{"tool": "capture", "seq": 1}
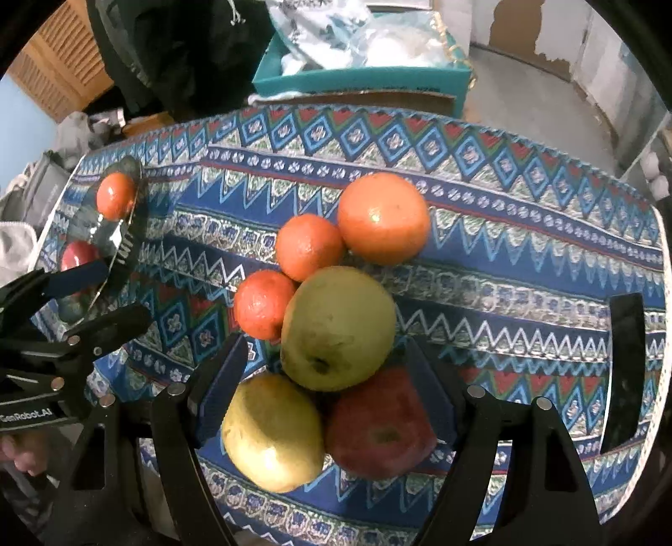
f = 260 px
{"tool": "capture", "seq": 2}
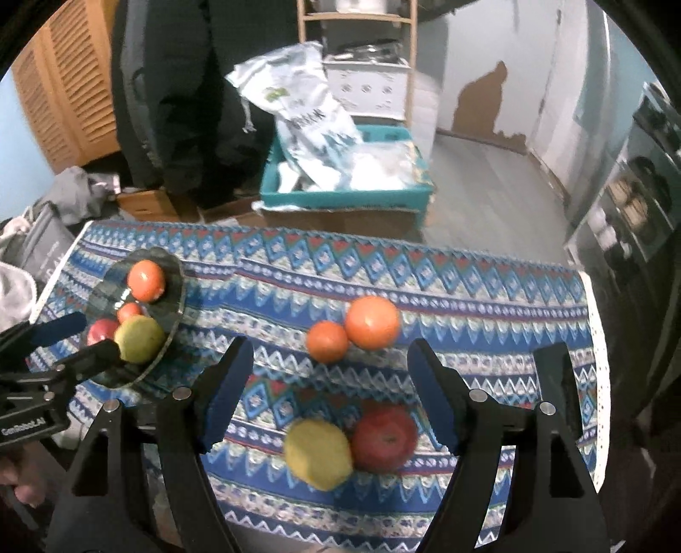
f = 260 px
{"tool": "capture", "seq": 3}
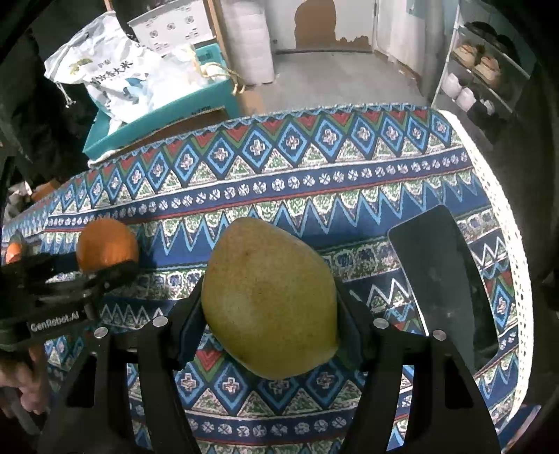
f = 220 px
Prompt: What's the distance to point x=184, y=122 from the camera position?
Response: Maybe 14 inches.

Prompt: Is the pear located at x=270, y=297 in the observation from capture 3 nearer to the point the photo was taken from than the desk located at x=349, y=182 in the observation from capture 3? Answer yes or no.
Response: Yes.

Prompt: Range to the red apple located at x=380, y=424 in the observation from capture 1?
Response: The red apple located at x=380, y=424 in the observation from capture 1 sits about 4 inches away.

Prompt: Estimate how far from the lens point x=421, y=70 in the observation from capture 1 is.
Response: Somewhere near 11 inches.

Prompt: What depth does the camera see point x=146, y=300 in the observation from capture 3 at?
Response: Close to 7 inches.

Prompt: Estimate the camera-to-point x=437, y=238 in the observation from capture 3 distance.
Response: Maybe 6 inches.

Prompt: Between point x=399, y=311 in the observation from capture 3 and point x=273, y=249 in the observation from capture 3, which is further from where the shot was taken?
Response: Point x=399, y=311 in the observation from capture 3 lies farther out.

